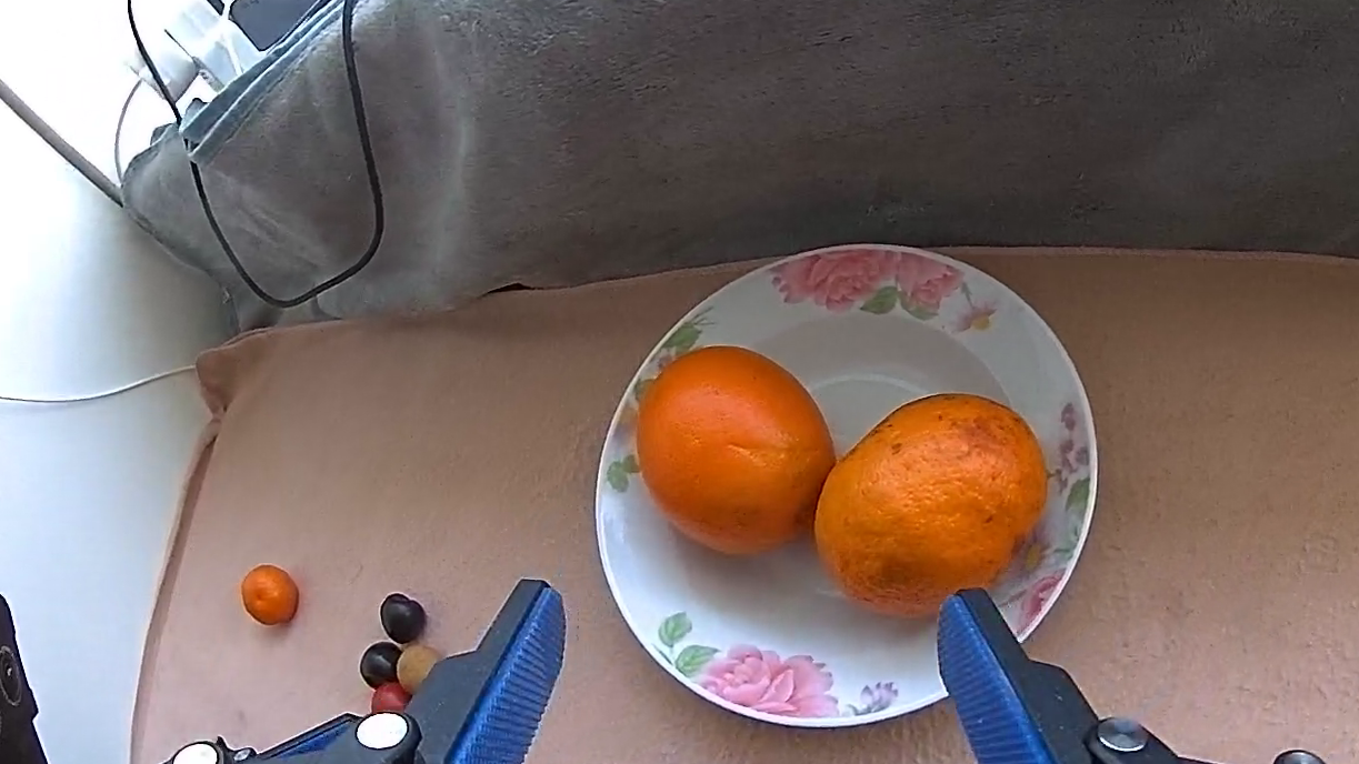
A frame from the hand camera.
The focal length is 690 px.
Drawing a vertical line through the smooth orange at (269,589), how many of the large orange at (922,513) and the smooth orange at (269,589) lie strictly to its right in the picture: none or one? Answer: One
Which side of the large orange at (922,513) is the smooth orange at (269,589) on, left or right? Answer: Left
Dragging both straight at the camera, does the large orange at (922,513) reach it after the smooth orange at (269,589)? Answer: No
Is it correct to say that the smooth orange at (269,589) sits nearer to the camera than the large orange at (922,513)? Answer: No
